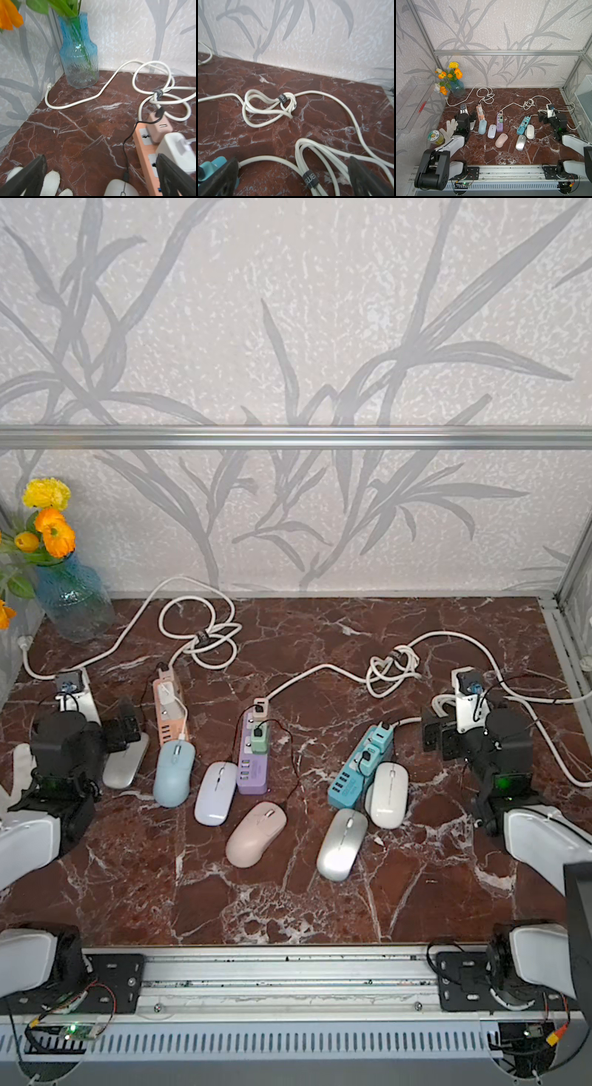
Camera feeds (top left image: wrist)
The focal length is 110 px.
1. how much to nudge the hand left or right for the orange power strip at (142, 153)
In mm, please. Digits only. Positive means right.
75
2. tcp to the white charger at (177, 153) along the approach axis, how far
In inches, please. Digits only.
1.4
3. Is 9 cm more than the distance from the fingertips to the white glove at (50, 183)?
No
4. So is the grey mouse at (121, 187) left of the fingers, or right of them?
right
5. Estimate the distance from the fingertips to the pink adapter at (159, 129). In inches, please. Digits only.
5.0
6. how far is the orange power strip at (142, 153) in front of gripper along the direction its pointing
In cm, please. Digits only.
7.2
